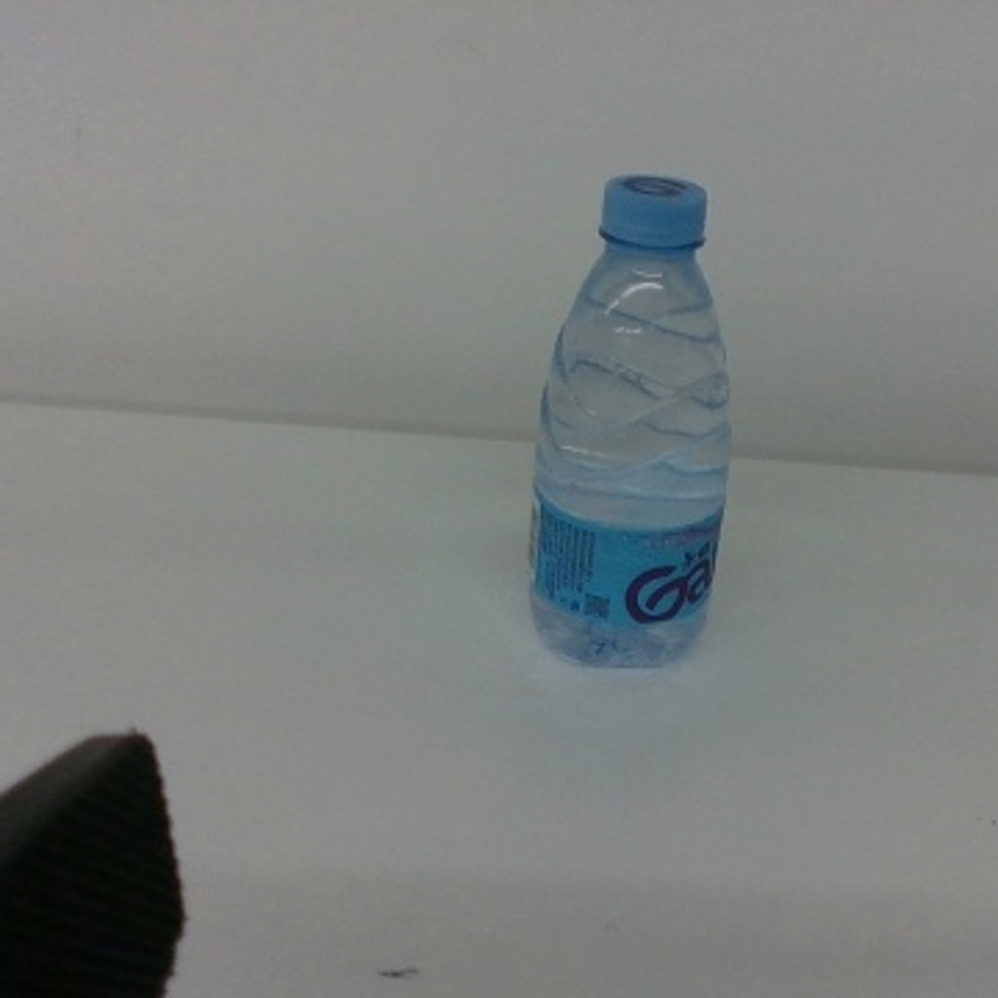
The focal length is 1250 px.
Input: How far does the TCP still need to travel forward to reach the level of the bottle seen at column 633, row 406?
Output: Approx. 271 mm.
